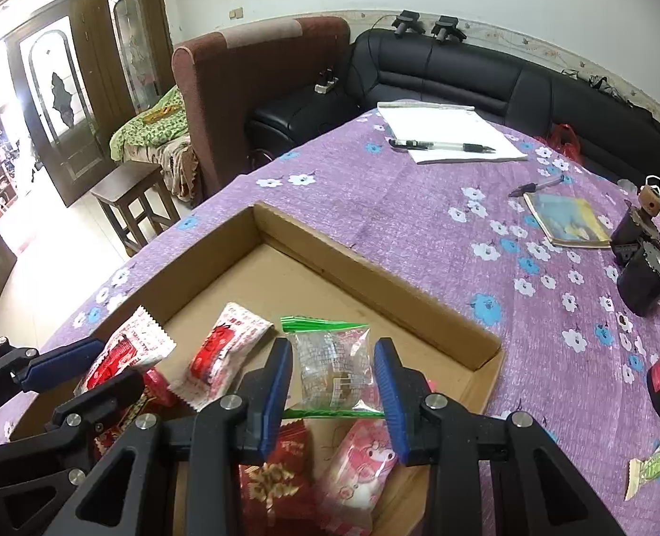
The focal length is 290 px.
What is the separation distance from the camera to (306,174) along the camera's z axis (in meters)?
0.301

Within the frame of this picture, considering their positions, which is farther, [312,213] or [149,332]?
[312,213]

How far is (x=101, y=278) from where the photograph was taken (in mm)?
1260

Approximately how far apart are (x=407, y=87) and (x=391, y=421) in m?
1.370

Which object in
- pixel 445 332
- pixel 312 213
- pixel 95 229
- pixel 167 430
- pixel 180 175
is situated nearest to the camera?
pixel 167 430

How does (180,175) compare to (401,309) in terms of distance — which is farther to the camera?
(180,175)

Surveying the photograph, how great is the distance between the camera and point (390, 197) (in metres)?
0.275

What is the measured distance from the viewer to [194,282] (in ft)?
0.663

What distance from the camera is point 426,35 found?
990 millimetres

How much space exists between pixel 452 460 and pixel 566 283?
0.772 ft

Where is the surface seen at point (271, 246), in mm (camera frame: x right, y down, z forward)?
(-48, -17, 235)

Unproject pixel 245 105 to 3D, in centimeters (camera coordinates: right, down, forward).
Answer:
(-35.9, -69.2, 106.0)

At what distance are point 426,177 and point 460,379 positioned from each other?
0.225m

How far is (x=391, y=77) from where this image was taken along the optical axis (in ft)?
3.638

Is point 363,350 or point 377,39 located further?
point 377,39

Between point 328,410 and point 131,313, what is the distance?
0.157 metres

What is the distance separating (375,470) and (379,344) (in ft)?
0.219

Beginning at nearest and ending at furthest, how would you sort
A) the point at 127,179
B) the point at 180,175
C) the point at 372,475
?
1. the point at 372,475
2. the point at 127,179
3. the point at 180,175

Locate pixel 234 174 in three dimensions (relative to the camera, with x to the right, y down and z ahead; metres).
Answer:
(-0.441, -0.432, 1.249)

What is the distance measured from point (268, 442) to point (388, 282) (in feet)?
0.389

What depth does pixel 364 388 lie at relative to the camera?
0.339 ft

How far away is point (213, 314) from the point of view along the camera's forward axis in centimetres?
19.5

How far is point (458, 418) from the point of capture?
0.067m
